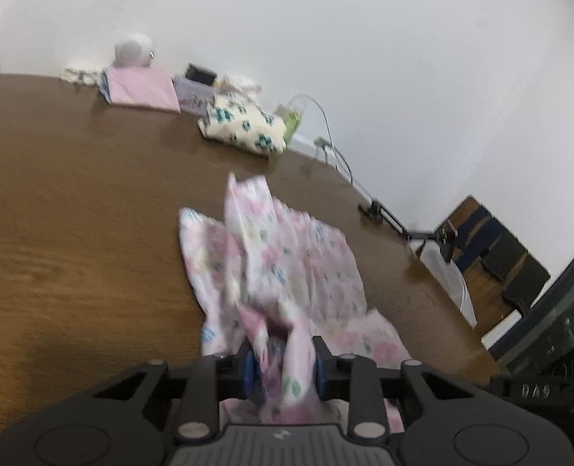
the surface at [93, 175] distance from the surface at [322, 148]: 58.1 cm
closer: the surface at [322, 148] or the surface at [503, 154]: the surface at [322, 148]
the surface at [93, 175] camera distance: 24.2 cm
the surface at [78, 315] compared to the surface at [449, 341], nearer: the surface at [78, 315]
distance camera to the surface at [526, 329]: 83.7 cm
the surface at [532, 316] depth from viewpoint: 81.9 cm
